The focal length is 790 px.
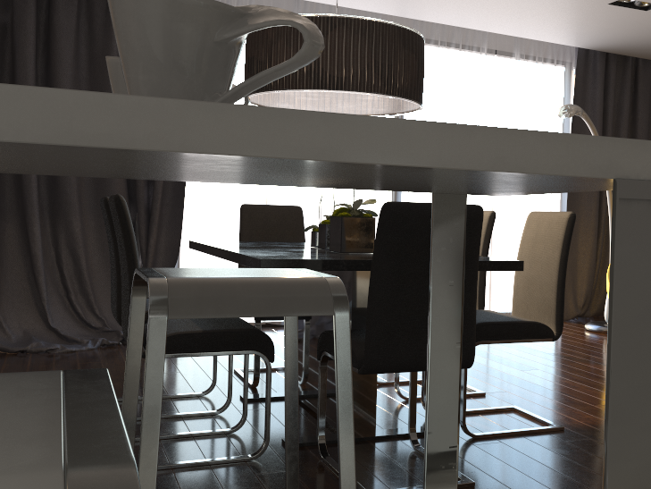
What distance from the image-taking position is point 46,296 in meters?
5.38

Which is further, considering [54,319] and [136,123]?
[54,319]

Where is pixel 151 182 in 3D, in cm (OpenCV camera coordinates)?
(-125, -45, 587)

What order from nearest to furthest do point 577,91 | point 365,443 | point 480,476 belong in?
point 480,476 < point 365,443 < point 577,91

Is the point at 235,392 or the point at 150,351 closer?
the point at 150,351

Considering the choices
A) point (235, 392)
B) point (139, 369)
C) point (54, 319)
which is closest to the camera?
point (139, 369)

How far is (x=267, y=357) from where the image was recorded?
2947mm

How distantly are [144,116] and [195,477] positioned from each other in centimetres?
236

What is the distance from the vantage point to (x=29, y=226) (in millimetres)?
5338

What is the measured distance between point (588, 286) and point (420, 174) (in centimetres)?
680

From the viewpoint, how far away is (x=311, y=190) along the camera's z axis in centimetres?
643

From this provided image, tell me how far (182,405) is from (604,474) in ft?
10.6

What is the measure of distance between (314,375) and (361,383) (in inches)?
18.6

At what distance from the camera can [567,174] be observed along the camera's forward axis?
73 centimetres

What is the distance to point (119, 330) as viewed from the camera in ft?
18.6

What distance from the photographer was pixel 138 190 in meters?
5.75

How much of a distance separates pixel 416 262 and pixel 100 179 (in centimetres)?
365

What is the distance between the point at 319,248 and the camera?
141 inches

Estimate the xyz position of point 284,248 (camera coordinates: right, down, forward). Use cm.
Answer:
(-18, 2, 359)

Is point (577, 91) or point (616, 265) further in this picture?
point (577, 91)

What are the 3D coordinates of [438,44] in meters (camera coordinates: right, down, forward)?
(1.00, -1.76, 6.83)

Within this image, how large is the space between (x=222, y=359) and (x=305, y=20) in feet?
14.3

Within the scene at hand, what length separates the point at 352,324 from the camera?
125 inches
